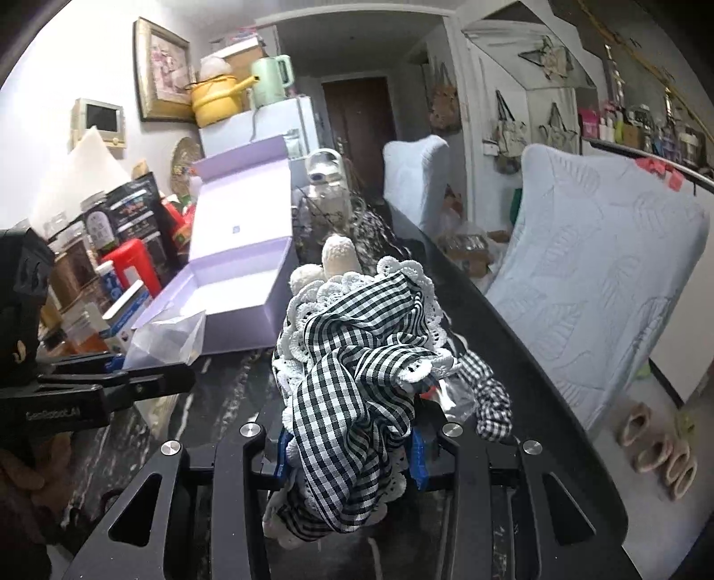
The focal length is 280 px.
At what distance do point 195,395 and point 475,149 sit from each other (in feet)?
6.992

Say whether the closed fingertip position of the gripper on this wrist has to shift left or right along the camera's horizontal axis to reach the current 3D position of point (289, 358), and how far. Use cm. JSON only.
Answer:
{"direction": "left", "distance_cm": 2.6}

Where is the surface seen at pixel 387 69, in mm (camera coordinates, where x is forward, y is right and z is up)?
(2802, 506, 3303)

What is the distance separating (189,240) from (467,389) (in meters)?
0.577

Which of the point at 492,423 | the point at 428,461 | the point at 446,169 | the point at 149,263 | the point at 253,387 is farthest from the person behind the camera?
the point at 446,169

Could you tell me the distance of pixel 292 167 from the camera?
0.696 meters

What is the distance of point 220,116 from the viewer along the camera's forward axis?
87.0 cm

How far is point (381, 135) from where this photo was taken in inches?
135.32

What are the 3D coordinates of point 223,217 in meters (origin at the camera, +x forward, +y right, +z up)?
(0.497, -0.260, 0.175)

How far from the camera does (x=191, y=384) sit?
14.1cm

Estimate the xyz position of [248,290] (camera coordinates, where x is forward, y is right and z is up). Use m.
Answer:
(0.448, -0.176, 0.023)

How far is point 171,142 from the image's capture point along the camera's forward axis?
80.1 cm

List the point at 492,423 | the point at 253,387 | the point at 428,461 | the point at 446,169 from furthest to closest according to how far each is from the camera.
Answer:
the point at 446,169, the point at 253,387, the point at 492,423, the point at 428,461

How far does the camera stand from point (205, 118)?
857mm

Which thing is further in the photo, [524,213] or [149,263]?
[524,213]

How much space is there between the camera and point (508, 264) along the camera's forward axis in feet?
1.786

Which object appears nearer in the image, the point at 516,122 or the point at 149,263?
the point at 149,263

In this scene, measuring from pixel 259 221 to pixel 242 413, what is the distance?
1.211 ft

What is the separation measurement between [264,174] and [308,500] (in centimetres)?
58.7

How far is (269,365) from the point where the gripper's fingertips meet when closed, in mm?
189

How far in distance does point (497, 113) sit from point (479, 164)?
465 mm

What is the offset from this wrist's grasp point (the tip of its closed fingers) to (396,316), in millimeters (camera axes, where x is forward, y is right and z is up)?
(-23, 16, 31)

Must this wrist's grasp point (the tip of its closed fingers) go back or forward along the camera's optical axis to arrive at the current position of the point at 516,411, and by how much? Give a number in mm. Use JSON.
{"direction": "forward", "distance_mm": 61}

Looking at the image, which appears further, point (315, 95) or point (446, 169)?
point (315, 95)

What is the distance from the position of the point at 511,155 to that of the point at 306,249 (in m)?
1.901

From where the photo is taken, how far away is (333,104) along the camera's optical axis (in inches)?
122.94

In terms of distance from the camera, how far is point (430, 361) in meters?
0.085
